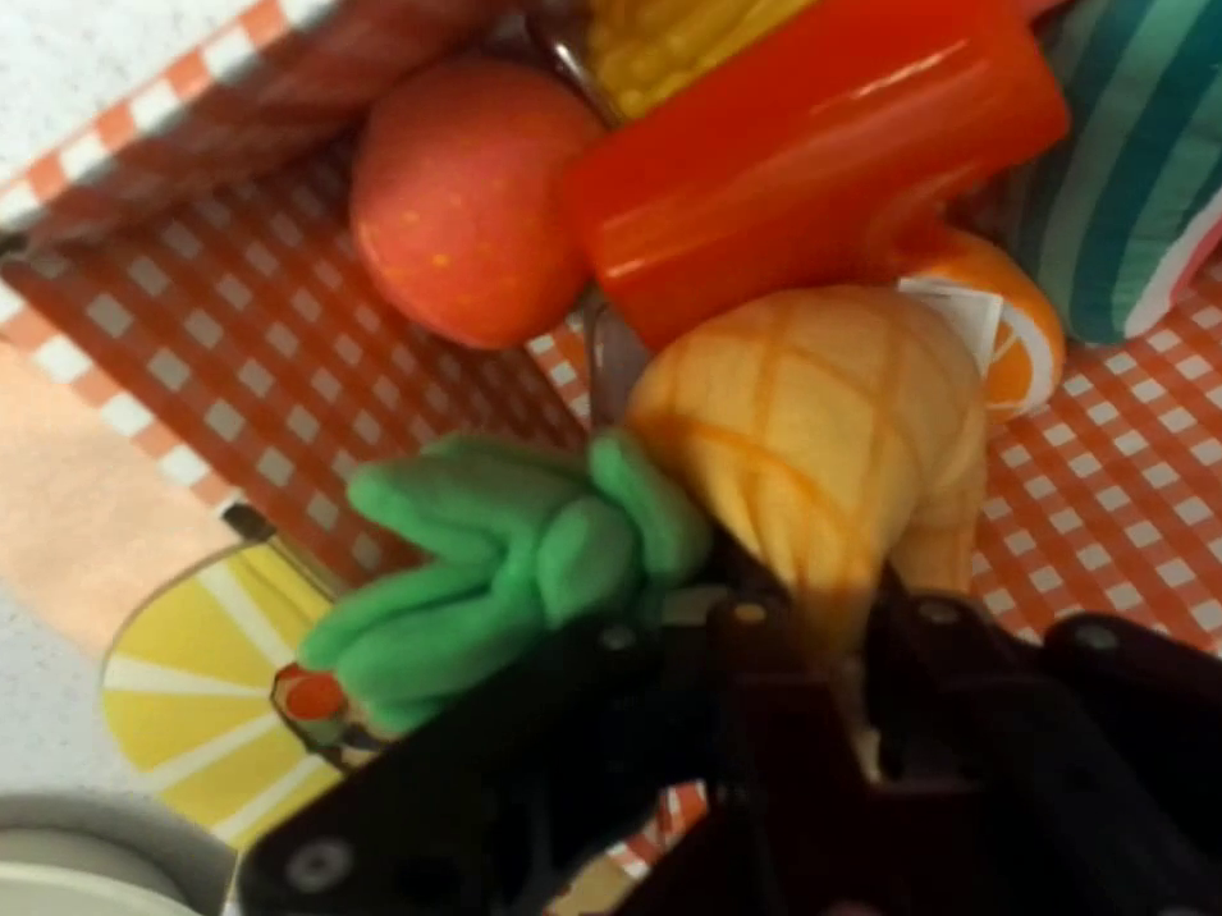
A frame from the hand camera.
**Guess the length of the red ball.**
51 mm

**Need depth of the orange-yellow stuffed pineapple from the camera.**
136 mm

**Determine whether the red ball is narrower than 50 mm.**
Yes

